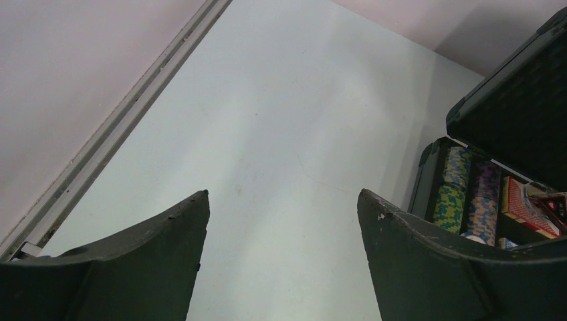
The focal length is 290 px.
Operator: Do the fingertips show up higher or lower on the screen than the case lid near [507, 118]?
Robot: In the picture, the fingertips appear lower than the case lid near [507, 118].
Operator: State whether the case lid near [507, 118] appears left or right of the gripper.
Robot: The case lid near [507, 118]? right.
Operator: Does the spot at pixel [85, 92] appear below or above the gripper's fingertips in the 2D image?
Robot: The spot at pixel [85, 92] appears above the gripper's fingertips in the 2D image.
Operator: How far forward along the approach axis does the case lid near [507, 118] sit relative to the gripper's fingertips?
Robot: About 8.9 in along the axis.
